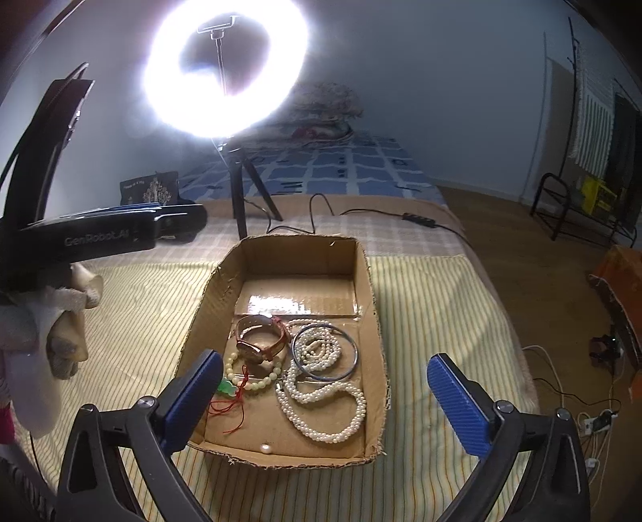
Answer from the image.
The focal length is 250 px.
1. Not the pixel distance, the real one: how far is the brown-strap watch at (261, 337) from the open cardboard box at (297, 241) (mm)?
134 millimeters
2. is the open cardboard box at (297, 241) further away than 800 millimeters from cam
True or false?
false
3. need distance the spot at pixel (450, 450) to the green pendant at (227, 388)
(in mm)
233 millimeters
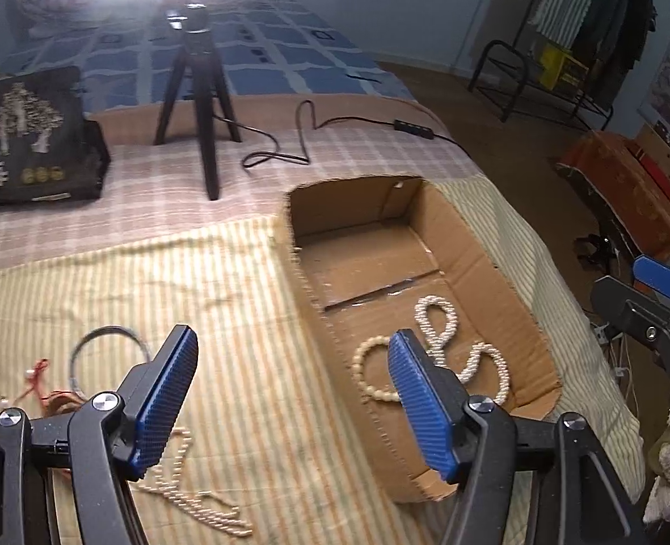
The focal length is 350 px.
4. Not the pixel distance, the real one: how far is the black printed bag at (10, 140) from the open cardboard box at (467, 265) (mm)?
481 millimeters
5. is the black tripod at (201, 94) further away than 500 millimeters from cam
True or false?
false
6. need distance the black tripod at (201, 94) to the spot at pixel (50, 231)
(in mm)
211 millimeters
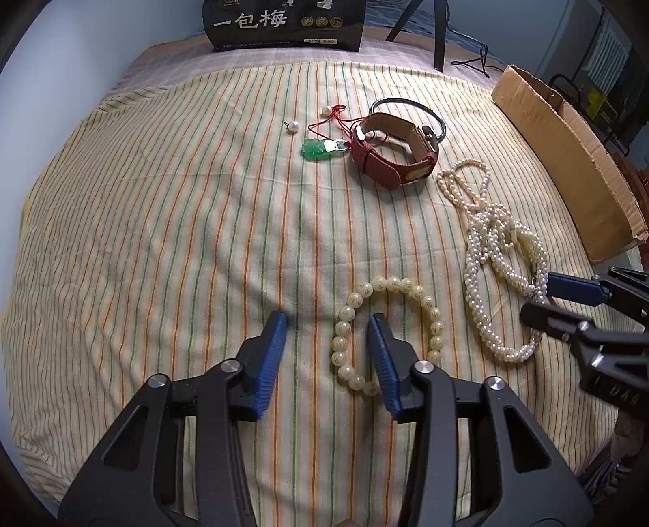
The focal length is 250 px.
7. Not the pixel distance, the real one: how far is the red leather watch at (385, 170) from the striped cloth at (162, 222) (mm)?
141 millimeters
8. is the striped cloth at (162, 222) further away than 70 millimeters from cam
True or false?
true
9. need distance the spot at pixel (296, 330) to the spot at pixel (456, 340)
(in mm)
85 millimeters
